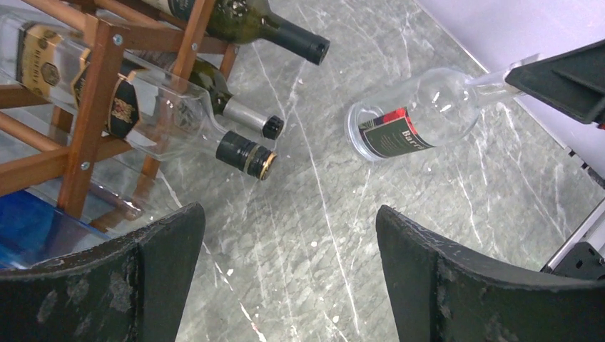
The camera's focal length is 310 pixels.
To get the rack seen at (141, 33) more centred, should the arm rotate the camera a bit left? Return JSON.
Answer: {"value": "yes"}
From the camera's view, is it false that the bottle seen at (245, 21) is to the right of the gripper? Return JSON.
Answer: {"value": "yes"}
Of the gripper's right or left sides in the wrist camera view, which one lacks the bottle seen at (245, 21)? Return JSON.
Answer: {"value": "right"}
